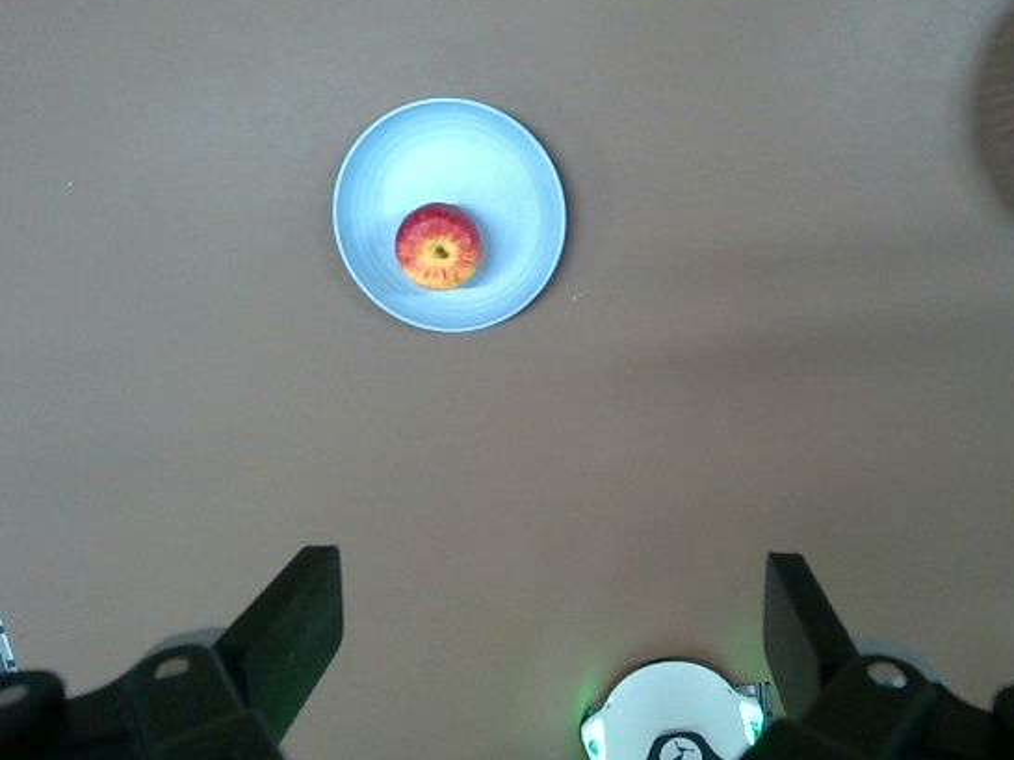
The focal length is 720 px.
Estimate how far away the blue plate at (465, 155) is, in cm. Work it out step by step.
Real size ≈ 19.9 cm
Opposite edges: (449, 99), (449, 331)
Size in the image = 331 − 99 = 232 px
Depth = focal length × real size / size in the image = 720 × 19.9 / 232 = 61.8 cm
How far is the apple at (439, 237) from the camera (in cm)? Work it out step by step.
Real size ≈ 6.9 cm
Opposite edges: (439, 203), (439, 288)
Size in the image = 288 − 203 = 85 px
Depth = focal length × real size / size in the image = 720 × 6.9 / 85 = 58.4 cm
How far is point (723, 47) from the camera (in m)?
0.616
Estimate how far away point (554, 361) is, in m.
0.671
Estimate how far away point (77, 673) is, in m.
0.729
